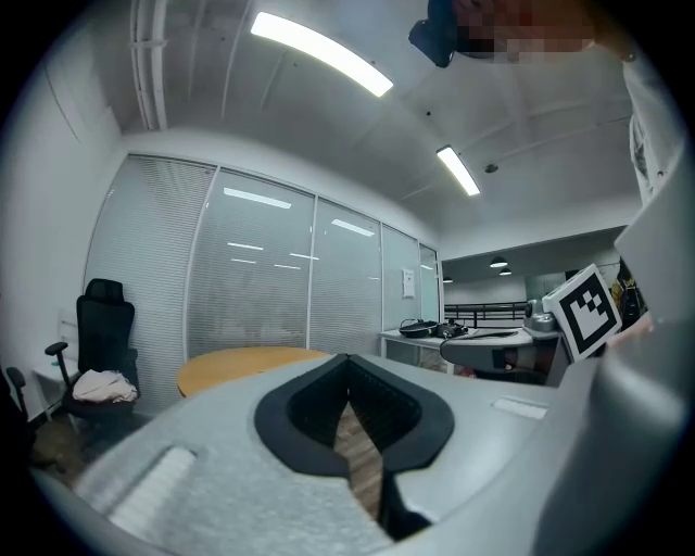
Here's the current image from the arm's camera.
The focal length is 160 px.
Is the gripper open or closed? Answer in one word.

Closed

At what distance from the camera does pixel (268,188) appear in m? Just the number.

1.48

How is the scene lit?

It is lit by bright, elongated ceiling lights.

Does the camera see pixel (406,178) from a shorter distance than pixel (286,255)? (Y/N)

N

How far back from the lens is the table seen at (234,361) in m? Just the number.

0.85

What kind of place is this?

It looks like an office or workspace with glass partition walls and blinds.

